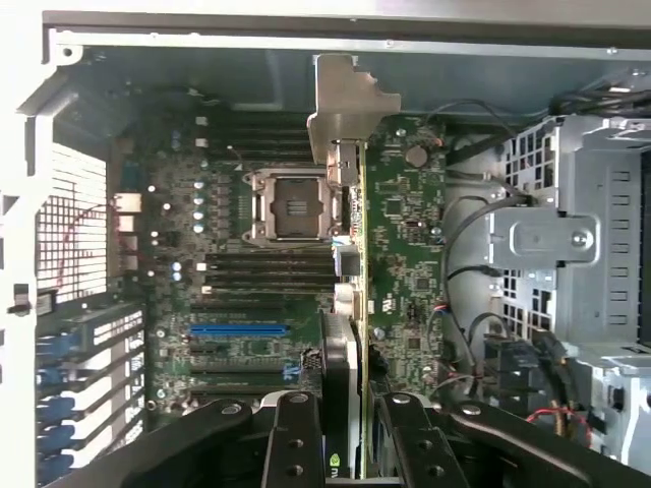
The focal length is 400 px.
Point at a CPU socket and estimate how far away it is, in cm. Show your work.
Location: (297, 208)
Edge pixels: (252, 207), (341, 207)
Apparent size = 341 - 252 = 89 px
Real size ~ 8.4 cm
Depth = focal length * real size / apparent size = 400 * 8.4 / 89 = 37.8 cm
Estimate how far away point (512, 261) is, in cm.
31.1
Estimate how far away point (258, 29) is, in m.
0.234
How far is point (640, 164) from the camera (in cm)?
31.2
